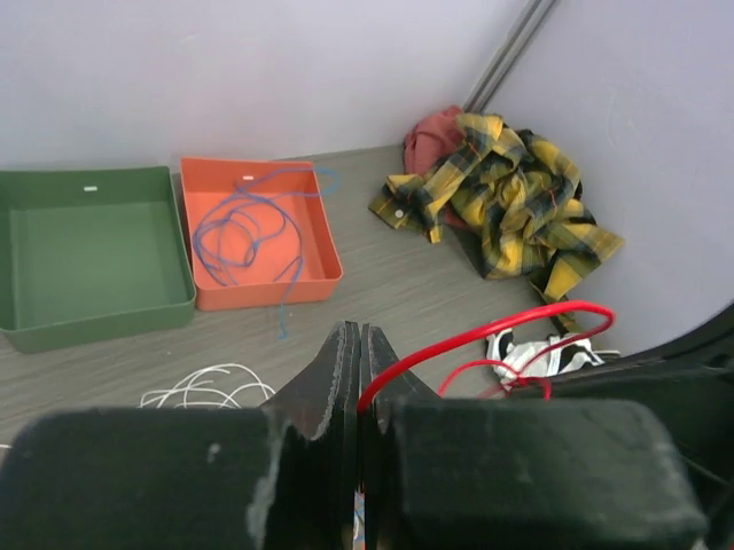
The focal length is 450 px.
Q1. Measured from the camera, is pixel (80,40) farther than pixel (137,265)? True or false?
A1. False.

Q2. From where this photo was taken, how far away is pixel (202,306) in millimetres? A rough figure will do.
A2. Roughly 542 mm.

Q3. In the actual world, pixel (80,40) is how far from pixel (236,344) in millimetres? A rough figure will do.
A3. Roughly 356 mm.

Q4. Tell me how far into the scene pixel (236,344) sits, measured from the camera. Report lengths in millimetres. A rough figure will do.
A4. The depth is 548 mm.

Q5. Find the distance between pixel (127,141) and the camera. Report lengths in millimetres. A rough figure will do.
A5. The depth is 564 mm.

Q6. What distance is pixel (330,258) from the camera at in millimetres? A rough figure will do.
A6. It's roughly 611 mm from the lens.

Q7. the depth at pixel (223,355) in millimetres? A rough figure will do.
A7. Estimated at 534 mm.

